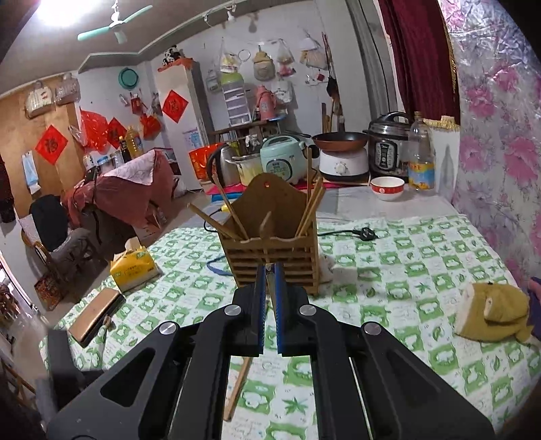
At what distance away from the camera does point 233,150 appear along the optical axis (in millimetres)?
1085

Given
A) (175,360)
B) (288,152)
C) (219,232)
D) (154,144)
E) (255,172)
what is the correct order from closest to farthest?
1. (175,360)
2. (219,232)
3. (288,152)
4. (255,172)
5. (154,144)

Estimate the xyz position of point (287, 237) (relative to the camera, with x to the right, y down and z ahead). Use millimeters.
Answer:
(28, 35, 348)

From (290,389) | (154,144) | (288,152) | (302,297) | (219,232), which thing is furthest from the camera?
(154,144)

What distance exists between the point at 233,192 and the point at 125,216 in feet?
3.533

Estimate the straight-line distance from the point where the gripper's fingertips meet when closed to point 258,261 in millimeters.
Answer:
192

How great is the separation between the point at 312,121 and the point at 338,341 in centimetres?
245.8

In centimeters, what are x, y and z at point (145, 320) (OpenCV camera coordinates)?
(-23.7, 19.5, 30.7)

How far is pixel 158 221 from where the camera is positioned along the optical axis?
1893mm

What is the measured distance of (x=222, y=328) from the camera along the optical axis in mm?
65

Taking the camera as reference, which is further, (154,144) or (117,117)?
(154,144)

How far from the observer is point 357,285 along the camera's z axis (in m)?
0.314

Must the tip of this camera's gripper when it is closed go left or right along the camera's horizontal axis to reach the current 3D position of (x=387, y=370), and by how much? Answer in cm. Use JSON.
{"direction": "right", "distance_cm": 3.5}

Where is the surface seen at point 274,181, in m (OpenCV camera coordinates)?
(0.006, -0.055, 0.317)

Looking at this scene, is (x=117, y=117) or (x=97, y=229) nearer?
(x=97, y=229)

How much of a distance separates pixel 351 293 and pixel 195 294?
0.938 ft

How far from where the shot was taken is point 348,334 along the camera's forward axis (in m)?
0.067

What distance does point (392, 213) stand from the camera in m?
0.522

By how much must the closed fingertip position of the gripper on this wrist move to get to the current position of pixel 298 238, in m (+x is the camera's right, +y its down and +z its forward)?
(0.037, -0.007, 0.154)

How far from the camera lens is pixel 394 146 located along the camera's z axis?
0.681 m

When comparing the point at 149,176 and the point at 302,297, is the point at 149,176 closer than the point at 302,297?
No

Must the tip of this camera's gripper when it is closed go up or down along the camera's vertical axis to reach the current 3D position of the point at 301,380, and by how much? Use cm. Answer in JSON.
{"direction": "down", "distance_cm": 15.8}

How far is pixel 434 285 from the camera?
25.5cm

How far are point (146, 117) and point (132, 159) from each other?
1.287 m

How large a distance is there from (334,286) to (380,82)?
2270 millimetres

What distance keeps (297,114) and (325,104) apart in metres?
0.341

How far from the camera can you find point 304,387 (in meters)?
0.180
